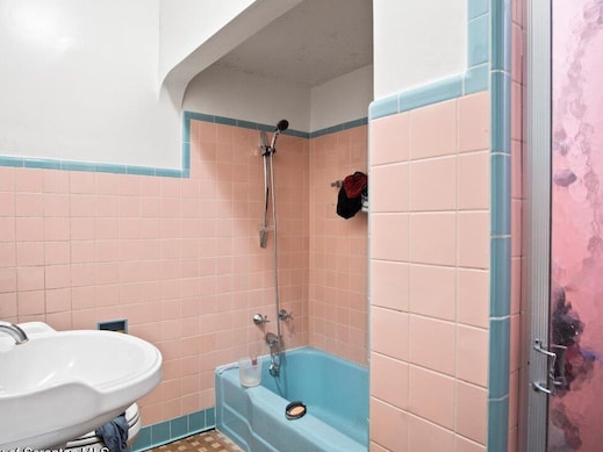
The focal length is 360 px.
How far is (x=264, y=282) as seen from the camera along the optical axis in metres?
2.39

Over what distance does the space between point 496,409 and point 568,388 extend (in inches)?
7.6

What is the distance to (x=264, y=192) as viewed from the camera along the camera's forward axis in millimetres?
2394

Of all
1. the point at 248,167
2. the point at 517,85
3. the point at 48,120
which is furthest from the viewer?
the point at 248,167

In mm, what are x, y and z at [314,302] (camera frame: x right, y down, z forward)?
(85, 567, 2638)

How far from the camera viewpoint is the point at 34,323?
54.9 inches

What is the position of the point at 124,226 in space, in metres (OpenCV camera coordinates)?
(-0.94, 0.00, 1.83)

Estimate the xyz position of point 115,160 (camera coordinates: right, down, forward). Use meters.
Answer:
(-0.98, -0.34, 1.80)

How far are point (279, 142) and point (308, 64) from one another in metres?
0.53

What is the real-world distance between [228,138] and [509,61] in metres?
1.70

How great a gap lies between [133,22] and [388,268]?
186cm

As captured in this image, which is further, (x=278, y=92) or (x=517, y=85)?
(x=278, y=92)

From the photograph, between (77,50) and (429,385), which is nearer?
(429,385)

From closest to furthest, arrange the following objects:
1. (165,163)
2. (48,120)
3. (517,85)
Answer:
(517,85)
(48,120)
(165,163)

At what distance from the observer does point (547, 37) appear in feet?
2.76

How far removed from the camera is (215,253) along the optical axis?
2.16 meters

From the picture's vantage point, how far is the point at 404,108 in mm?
926

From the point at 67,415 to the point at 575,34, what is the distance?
55.2 inches

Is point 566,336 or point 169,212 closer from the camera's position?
point 566,336

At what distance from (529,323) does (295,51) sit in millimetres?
1834

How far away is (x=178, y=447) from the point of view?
1930 mm

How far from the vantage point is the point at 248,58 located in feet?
6.94

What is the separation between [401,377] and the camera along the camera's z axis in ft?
3.10
